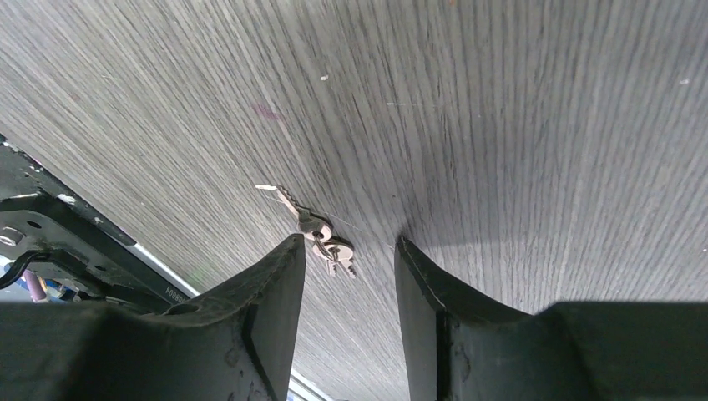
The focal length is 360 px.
Give me the depth of the keys at (x=321, y=238). Roughly is fine. Spell it out. -> one hundred fifty-six millimetres
So how far is the point at (x=413, y=185) from the keys at (x=321, y=238)? Roughly is fine. Spell it out. -> fifty-one millimetres
The point at (x=542, y=60) to the table at (x=518, y=125), how far? Roughly is fine. Spell it out. -> nineteen millimetres
The point at (x=447, y=383) and the table at (x=518, y=125): which is further from the camera? -> the table at (x=518, y=125)
The point at (x=558, y=126) is less than 200 millimetres from camera, true? Yes or no? -> yes
what is distance between the point at (x=510, y=104) and the point at (x=447, y=383)
Roughly is fine. Spell it out. -> seventy millimetres
